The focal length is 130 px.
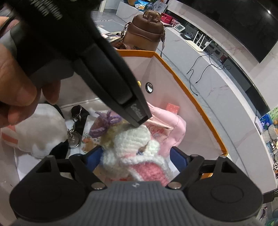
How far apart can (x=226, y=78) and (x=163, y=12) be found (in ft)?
4.060

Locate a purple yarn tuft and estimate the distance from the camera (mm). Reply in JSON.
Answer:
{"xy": [106, 122], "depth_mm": 130}

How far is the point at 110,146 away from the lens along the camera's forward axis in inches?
4.42

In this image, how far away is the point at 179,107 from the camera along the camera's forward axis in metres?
0.207

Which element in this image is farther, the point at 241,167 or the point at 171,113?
the point at 241,167

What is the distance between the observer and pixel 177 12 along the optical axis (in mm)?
1224

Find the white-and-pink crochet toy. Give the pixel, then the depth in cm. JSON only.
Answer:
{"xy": [137, 153], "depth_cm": 11.0}

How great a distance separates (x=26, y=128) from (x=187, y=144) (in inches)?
9.67

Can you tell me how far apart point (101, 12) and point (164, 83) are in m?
2.485

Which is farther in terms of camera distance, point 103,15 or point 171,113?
point 103,15

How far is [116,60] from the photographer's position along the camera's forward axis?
0.173 feet

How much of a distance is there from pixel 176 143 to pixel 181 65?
1.272 metres

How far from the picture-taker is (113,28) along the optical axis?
46.0 centimetres

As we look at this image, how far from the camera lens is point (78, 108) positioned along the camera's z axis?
21.3 cm

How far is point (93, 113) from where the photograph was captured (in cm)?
23.8

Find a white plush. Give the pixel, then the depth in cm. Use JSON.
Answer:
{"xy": [38, 134], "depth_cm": 12.4}

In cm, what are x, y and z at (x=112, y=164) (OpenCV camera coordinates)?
(-2.2, 4.0, 10.6)

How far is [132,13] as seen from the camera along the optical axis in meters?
1.499

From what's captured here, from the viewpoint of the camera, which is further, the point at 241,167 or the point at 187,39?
the point at 187,39

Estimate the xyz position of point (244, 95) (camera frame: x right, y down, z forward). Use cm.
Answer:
(113.2, -23.2, 100.7)
